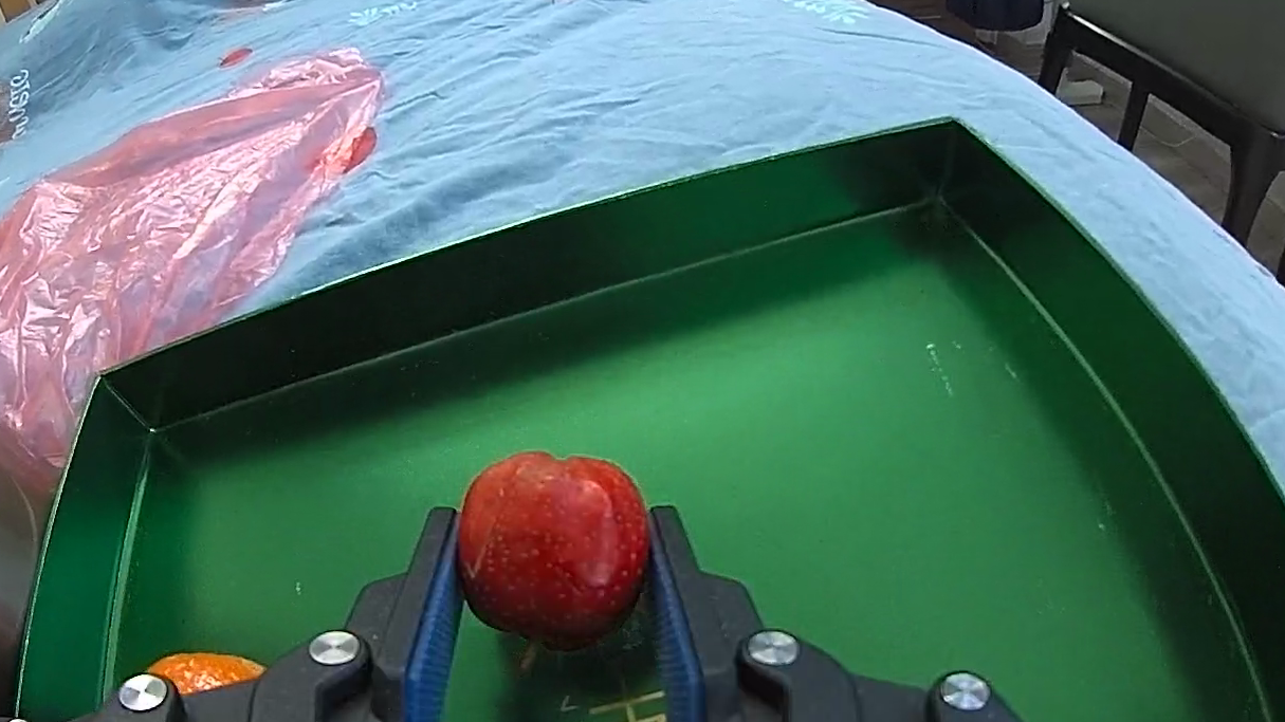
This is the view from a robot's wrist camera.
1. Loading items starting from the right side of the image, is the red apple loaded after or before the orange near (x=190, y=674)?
before
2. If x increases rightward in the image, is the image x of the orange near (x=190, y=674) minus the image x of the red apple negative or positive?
negative
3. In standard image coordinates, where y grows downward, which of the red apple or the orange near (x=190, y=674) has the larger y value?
the orange
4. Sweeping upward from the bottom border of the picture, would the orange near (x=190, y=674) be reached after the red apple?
no
